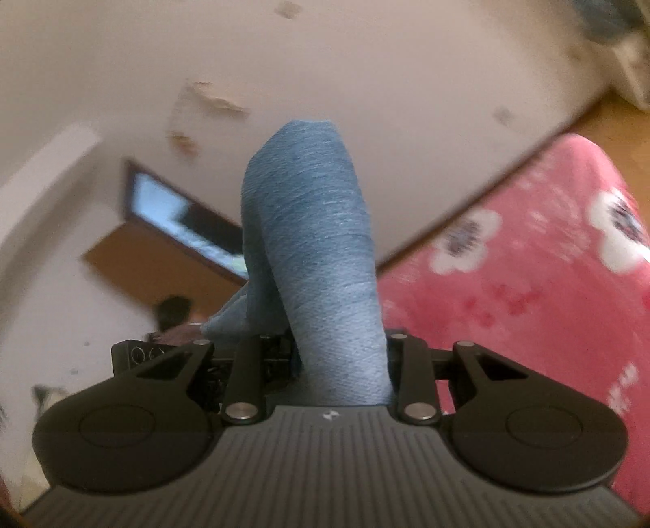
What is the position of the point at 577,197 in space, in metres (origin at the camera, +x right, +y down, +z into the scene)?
(0.503, -0.119, 0.455)

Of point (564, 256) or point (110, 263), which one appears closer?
point (564, 256)

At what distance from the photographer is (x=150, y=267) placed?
2.119 m

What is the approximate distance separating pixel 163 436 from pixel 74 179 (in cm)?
277.0

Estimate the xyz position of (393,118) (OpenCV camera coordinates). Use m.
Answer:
(0.308, -0.660, 1.330)

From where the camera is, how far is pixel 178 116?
4.593 feet

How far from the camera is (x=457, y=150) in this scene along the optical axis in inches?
55.17

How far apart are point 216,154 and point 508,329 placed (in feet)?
5.303

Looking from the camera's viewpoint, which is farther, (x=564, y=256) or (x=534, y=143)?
(x=534, y=143)

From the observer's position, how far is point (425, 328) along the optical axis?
72.2 centimetres

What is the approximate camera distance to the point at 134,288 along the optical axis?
1.985m

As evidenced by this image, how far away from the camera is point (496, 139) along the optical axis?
131.0cm

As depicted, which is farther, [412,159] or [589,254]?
[412,159]

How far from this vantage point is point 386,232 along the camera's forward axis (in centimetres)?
187.4

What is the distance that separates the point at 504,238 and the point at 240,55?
1324 millimetres

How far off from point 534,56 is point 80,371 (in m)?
3.319

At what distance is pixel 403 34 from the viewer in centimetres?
101.0
